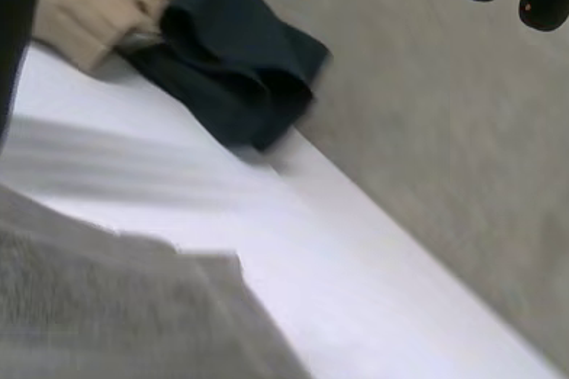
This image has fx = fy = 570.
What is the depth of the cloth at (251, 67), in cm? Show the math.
Physical size ≈ 17.0 cm
Edges: (173, 0), (303, 112)
Apparent size = √((303 - 173)² + (112 - 0)²) = 172 px
Distance = focal length × physical size / apparent size = 570 × 17.0 / 172 = 56.3 cm
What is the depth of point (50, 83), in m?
0.48
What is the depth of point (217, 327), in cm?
31.9
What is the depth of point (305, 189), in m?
0.61
